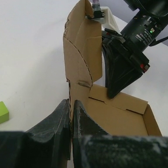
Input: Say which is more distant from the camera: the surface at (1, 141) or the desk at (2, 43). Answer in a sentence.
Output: Depth comparison of the surface at (1, 141) and the desk at (2, 43): the farther is the desk at (2, 43).
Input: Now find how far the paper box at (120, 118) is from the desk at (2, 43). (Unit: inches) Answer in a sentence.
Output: The segment joining the desk at (2, 43) and the paper box at (120, 118) has a length of 12 in.
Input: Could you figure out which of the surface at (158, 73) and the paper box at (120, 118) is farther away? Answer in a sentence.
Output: In terms of distance to the camera, between the surface at (158, 73) and the paper box at (120, 118) the larger belongs to the surface at (158, 73).
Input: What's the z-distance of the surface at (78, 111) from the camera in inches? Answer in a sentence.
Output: Relative to the camera, the surface at (78, 111) sits at a depth of 4 in.
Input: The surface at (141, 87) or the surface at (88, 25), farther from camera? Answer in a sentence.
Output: Of the surface at (141, 87) and the surface at (88, 25), the camera is farther from the surface at (141, 87).
